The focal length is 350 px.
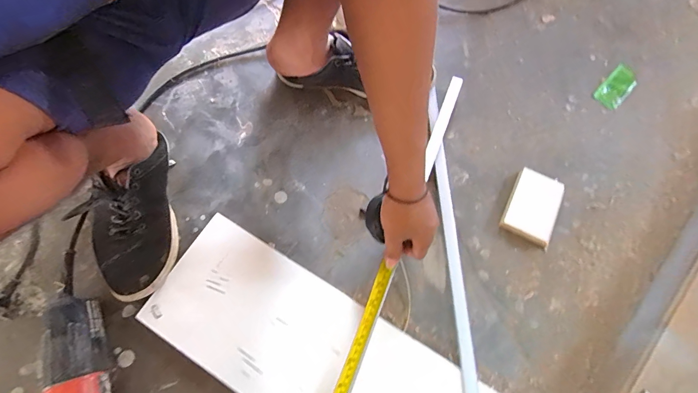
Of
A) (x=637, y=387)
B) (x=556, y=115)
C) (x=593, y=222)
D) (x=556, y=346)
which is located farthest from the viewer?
(x=556, y=115)

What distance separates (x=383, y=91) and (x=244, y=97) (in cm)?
35.3

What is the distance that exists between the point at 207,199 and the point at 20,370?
313 mm

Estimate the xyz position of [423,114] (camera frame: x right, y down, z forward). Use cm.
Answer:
(7.6, -8.3, 35.0)

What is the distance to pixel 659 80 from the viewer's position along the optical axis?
62.1 centimetres

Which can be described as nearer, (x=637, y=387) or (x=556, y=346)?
(x=637, y=387)

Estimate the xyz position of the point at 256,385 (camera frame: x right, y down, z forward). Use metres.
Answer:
(-0.115, 0.235, 0.430)

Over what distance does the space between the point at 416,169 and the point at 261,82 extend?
0.374 metres

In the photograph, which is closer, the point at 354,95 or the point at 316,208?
the point at 316,208

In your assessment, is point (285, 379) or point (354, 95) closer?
point (285, 379)

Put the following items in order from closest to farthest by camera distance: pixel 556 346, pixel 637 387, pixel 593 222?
pixel 637 387, pixel 556 346, pixel 593 222

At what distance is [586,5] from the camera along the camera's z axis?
2.191ft

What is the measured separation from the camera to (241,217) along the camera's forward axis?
0.520 meters

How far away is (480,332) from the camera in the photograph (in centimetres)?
47.6

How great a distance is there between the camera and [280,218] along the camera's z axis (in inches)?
20.74

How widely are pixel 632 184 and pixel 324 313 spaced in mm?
511

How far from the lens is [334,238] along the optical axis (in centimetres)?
51.8

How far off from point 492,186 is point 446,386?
29.4cm

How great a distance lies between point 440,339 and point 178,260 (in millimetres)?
378

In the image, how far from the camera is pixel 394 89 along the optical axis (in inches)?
12.68

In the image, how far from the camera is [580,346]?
0.466 m

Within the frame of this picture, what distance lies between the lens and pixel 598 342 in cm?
46.5

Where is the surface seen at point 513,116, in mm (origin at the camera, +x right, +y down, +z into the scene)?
(280, -136, 589)
